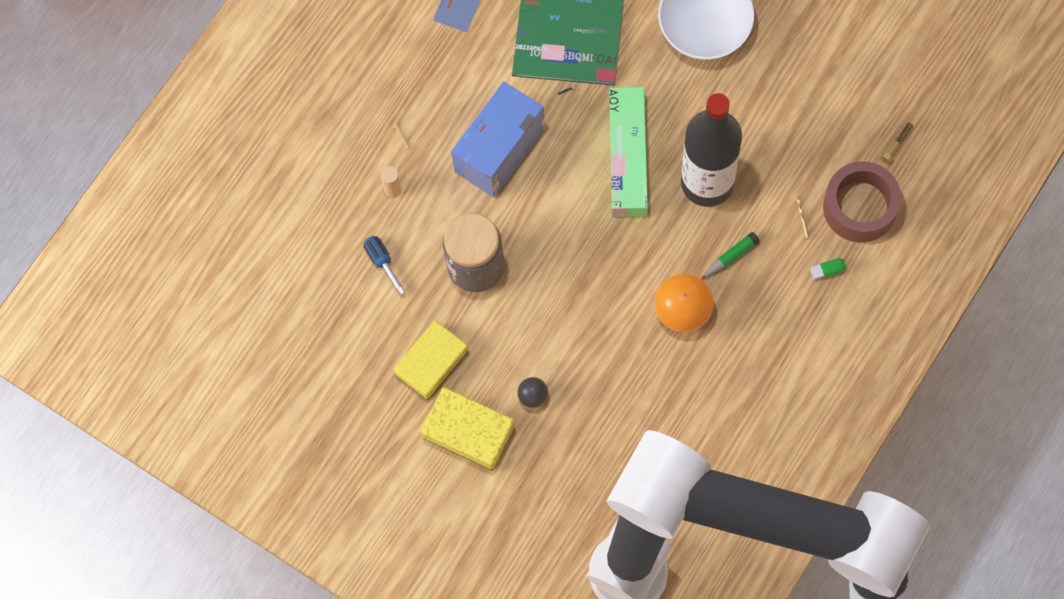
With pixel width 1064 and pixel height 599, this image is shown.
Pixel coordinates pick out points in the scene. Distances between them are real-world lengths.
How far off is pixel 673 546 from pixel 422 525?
34.3 centimetres

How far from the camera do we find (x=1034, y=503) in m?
3.74

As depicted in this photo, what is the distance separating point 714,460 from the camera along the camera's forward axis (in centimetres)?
310.2

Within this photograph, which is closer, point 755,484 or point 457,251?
point 755,484

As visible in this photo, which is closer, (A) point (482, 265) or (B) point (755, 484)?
(B) point (755, 484)

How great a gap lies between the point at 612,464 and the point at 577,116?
0.51m

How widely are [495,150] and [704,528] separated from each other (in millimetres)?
597

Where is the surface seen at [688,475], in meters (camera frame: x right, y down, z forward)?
(0.166, 0.187, 2.399)

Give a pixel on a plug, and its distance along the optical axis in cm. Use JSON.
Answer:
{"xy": [828, 268], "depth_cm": 315.7}

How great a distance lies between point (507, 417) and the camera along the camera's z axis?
3086 millimetres

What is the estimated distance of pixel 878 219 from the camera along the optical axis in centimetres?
314.3

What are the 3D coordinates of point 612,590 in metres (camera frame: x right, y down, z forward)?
(0.105, 0.381, 2.958)

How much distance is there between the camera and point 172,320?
3.18m

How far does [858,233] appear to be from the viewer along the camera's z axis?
3149 mm

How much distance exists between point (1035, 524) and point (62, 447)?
162.9 centimetres

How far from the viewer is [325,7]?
3.31 m

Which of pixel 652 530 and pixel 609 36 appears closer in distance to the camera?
pixel 652 530

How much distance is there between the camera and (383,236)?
3208 millimetres
